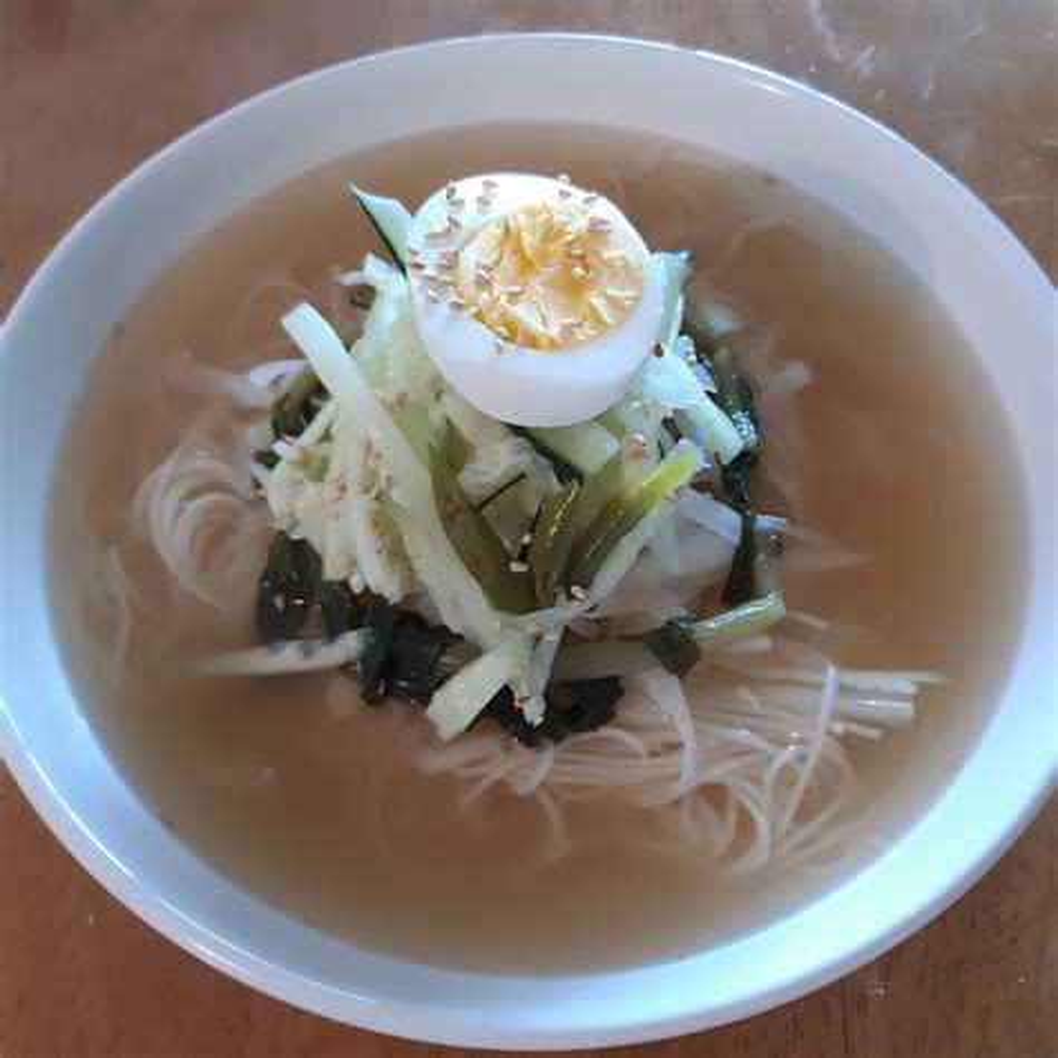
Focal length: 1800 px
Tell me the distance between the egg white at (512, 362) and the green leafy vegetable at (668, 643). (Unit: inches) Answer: About 2.4 inches.
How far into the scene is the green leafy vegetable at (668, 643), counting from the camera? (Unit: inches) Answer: About 13.1 inches.
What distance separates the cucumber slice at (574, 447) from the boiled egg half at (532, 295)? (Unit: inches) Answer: About 1.1 inches.
